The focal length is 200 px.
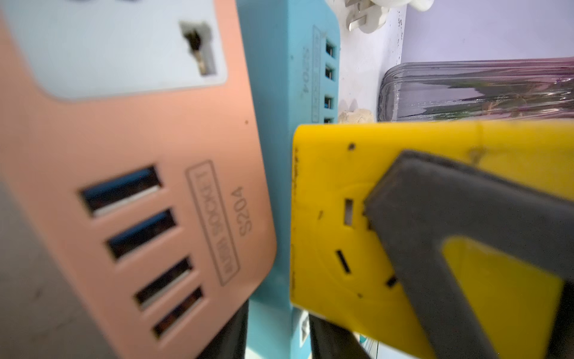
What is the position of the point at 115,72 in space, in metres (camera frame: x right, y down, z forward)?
(-0.029, -0.017, 0.035)

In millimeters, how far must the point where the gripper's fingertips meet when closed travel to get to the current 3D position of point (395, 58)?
393

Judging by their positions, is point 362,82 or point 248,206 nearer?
point 248,206

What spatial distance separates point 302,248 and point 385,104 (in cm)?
27.8

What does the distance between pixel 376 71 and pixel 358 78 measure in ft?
0.233

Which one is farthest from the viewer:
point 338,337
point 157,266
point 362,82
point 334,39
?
point 362,82

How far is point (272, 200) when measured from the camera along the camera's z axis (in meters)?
0.072

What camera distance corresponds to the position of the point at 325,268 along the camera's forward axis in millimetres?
60

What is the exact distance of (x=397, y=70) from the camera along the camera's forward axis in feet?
0.944

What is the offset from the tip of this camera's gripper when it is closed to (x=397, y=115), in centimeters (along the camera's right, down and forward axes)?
(16.9, -13.4, 19.9)

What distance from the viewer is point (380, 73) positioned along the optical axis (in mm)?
273

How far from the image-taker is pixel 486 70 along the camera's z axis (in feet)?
0.772

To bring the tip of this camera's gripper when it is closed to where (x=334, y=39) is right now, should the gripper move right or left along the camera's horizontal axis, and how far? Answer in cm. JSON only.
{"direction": "right", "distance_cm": 2.3}

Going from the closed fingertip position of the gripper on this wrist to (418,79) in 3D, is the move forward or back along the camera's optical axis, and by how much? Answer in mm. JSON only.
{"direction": "forward", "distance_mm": 180}

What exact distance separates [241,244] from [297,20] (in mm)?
70

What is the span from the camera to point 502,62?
0.755 feet

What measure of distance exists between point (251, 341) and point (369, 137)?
9.6cm

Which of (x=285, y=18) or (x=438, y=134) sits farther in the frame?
(x=285, y=18)

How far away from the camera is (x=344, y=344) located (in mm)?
61

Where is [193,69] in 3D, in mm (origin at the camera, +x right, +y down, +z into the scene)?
(-19, -22, 44)

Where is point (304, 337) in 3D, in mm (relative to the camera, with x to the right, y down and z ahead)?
(10, 67, 90)

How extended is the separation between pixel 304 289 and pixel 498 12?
522 millimetres

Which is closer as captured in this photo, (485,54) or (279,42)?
(279,42)

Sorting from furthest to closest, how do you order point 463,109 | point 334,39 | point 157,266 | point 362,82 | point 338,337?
point 463,109
point 362,82
point 334,39
point 338,337
point 157,266

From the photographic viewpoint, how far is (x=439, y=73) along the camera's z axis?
10.29 inches

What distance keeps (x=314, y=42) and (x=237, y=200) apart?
0.209 ft

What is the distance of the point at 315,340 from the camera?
0.069 meters
